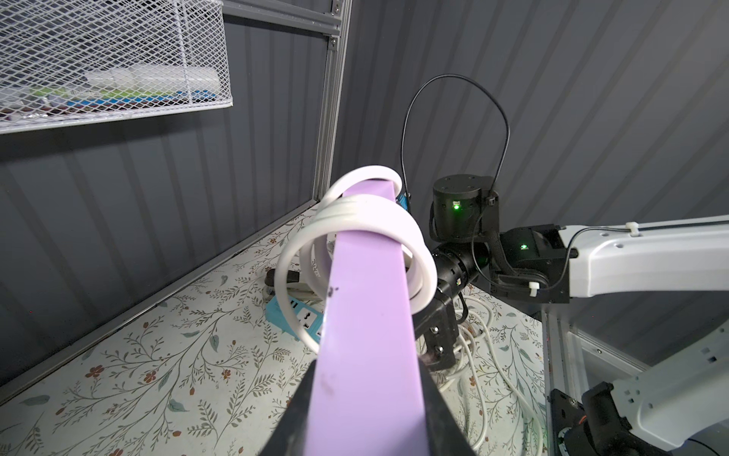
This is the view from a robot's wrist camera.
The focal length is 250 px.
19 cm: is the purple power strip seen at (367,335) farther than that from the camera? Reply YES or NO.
NO.
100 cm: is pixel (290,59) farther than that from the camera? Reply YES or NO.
NO.
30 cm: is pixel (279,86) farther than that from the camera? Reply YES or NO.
YES.
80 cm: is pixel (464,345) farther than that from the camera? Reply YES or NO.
NO.
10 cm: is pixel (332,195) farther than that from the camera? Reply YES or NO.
YES.
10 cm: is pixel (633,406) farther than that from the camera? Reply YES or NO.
YES.
